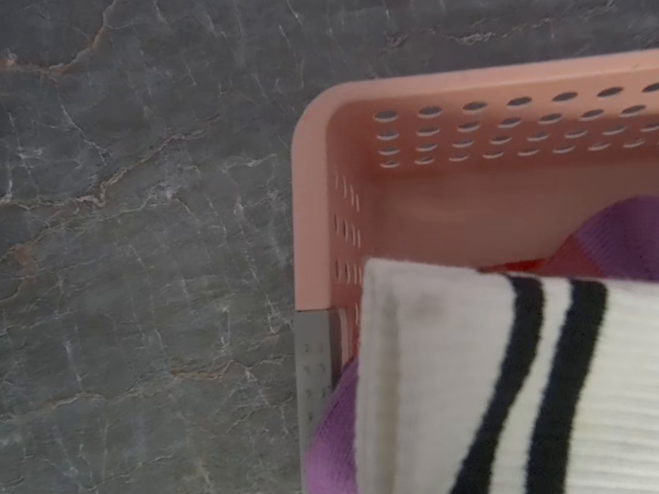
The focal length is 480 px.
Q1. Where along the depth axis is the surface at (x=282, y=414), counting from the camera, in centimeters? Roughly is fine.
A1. Roughly 23cm

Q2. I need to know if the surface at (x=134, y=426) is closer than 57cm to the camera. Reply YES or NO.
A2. YES

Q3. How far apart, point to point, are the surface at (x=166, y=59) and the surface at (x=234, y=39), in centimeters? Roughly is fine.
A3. Roughly 4cm

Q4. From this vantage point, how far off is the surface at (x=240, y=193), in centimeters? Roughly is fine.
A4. Roughly 25cm

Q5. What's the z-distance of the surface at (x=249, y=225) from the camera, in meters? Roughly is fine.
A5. Roughly 0.24m

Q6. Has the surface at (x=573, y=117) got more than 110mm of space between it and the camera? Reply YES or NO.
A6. YES

